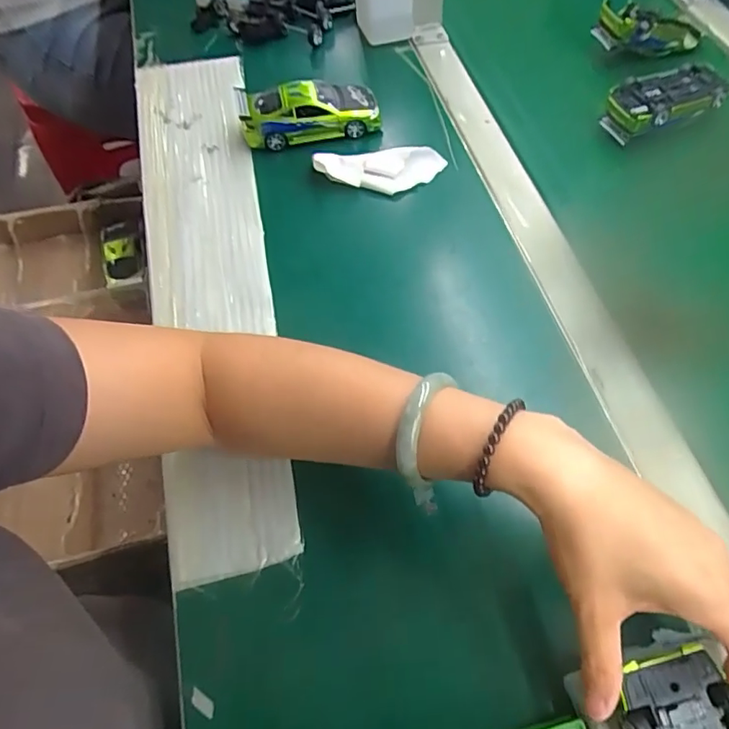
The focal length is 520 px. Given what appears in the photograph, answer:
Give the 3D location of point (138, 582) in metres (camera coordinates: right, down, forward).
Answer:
(-0.191, 0.190, 0.464)

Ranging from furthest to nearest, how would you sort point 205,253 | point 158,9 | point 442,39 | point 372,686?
1. point 158,9
2. point 442,39
3. point 205,253
4. point 372,686

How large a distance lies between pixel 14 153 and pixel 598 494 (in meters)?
2.27

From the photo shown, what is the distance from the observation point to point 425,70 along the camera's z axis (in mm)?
561

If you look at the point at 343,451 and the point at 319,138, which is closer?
the point at 343,451

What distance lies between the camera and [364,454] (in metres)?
0.30

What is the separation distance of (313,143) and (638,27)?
0.37m

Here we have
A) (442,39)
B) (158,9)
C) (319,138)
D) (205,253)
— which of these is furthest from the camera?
(158,9)

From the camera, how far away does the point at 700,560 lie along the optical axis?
0.674 feet

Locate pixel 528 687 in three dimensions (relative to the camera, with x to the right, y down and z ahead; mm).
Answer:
(90, 178, 267)

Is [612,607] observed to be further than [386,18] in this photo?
No

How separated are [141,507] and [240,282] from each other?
0.28 meters

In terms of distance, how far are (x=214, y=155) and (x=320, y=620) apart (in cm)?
42.4

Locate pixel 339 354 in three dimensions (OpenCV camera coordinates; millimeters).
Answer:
(-12, -4, 303)

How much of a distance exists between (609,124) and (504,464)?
413 mm

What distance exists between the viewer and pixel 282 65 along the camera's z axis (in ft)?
2.02

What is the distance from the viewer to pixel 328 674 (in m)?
0.29

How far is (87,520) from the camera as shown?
0.56 m

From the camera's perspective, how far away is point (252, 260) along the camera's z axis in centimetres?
44.8

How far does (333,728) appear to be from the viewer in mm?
271

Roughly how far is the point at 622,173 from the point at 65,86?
940 millimetres

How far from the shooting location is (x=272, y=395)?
29.5 centimetres

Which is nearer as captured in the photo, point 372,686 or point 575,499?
point 575,499
